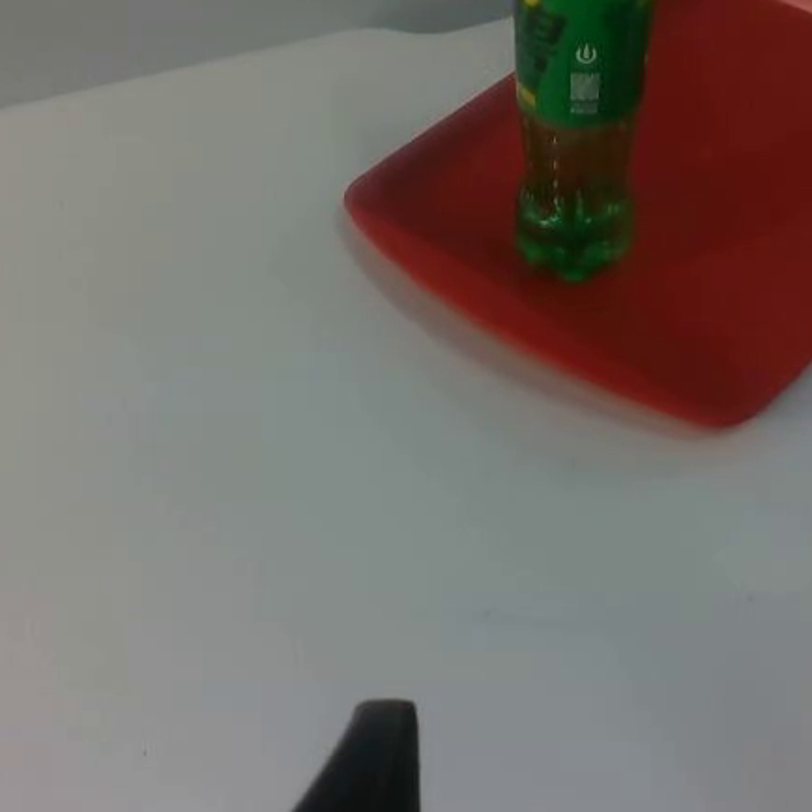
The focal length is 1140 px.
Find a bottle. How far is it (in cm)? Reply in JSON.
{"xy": [580, 40], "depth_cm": 46.7}
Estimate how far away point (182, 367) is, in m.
0.559
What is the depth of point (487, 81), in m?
0.700
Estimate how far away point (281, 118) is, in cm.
68.6
